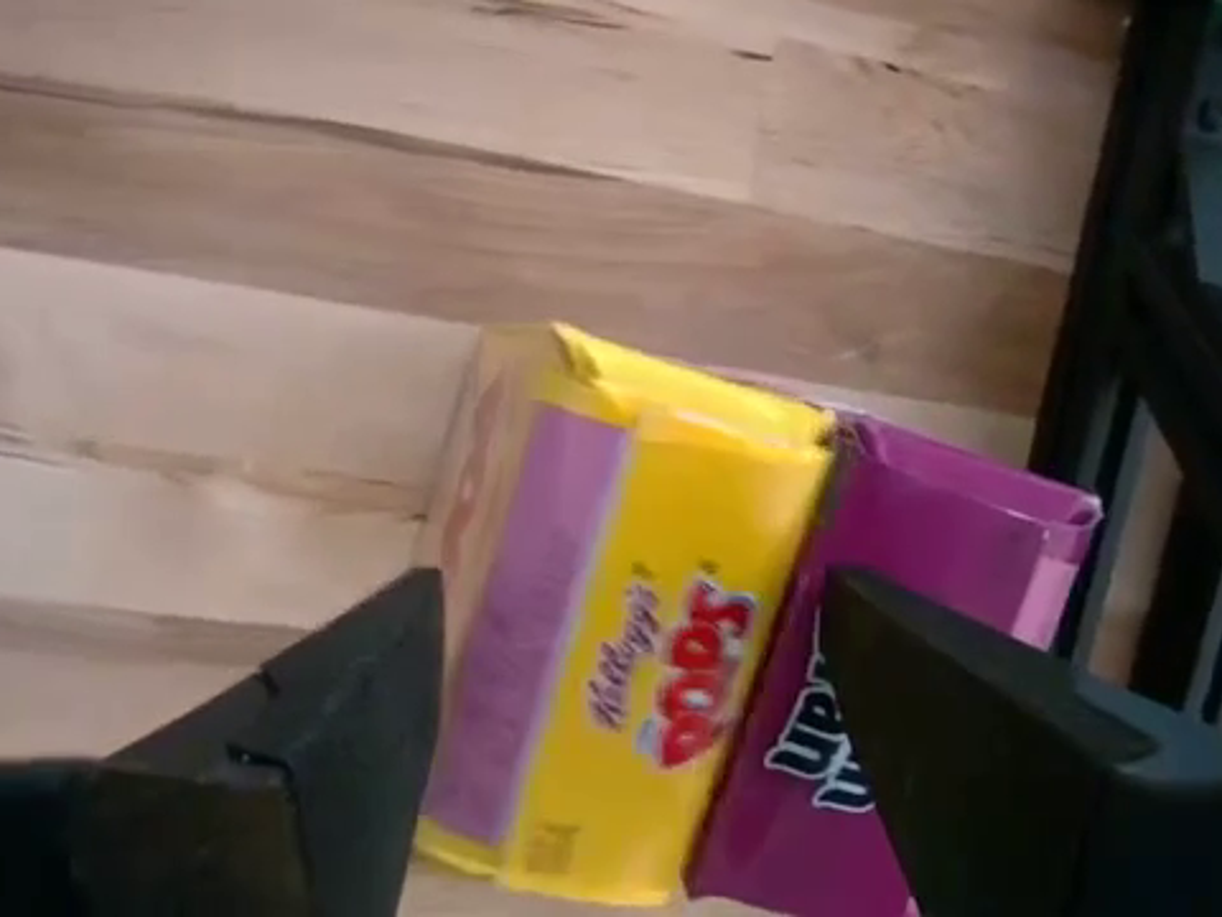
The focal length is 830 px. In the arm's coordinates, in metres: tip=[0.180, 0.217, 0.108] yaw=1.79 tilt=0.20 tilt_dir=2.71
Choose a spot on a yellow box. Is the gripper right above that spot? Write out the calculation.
Yellow box: at (637, 469)
Spot straight below the gripper: (660, 599)
Gap right in the picture ≈ -0.004 m
Gap up in the picture ≈ 0.019 m
Picture right, in the arm's axes = (cos(yaw), sin(yaw)) = (cos(1.79), sin(1.79)) = (-0.217, 0.976)
Picture up, in the arm's axes = (-sin(yaw), cos(yaw)) = (-0.976, -0.217)
Move = gap right × picture right + gap up × picture up = -0.004 × (-0.217, 0.976) + 0.019 × (-0.976, -0.217) = (-0.018, -0.008) m
New position = tip + move = (0.180, 0.217) + (-0.018, -0.008) = (0.162, 0.209) m
Distance to move = √((-0.018)² + (-0.008)²) = 0.01970 m
Lined up (within 0.02 m)? 0.01970 < 0.02, so yes
